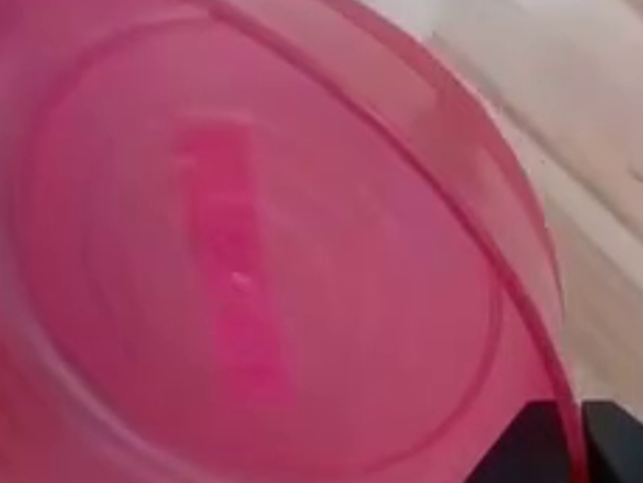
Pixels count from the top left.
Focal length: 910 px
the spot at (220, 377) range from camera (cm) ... 14.5
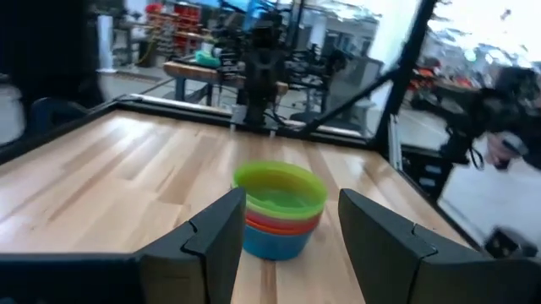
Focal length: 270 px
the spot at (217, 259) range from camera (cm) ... 7.1
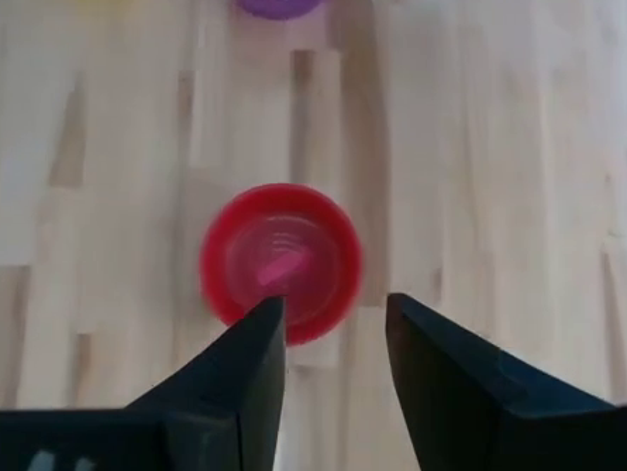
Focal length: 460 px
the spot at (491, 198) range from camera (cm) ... 39.6
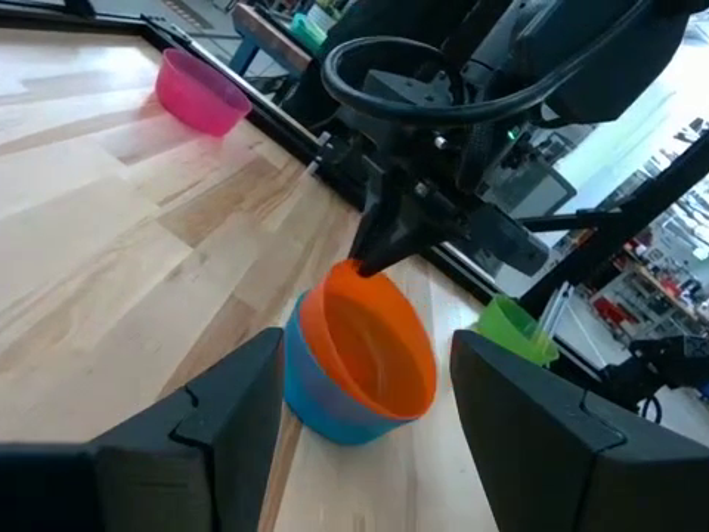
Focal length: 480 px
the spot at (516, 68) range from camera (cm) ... 26.6
